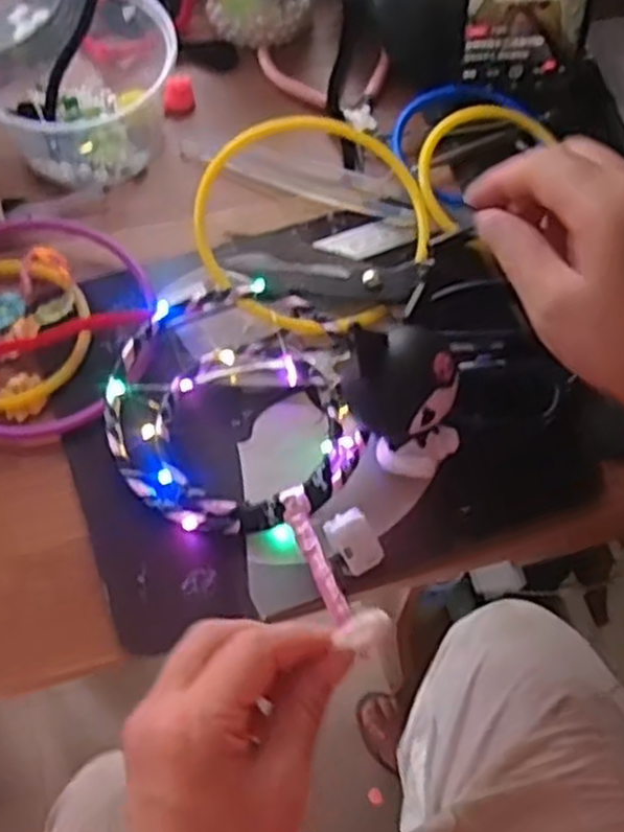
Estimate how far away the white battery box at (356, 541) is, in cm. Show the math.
Edges: (333, 516), (372, 569)
Physical size ≈ 3.0 cm
Size in pixels = √((372 − 333)² + (569 − 516)²) = 66 px
Focal length ≈ 820 px
Depth = focal length × physical size ÷ size in pixels = 820 × 3.0 ÷ 66 = 37.3 cm
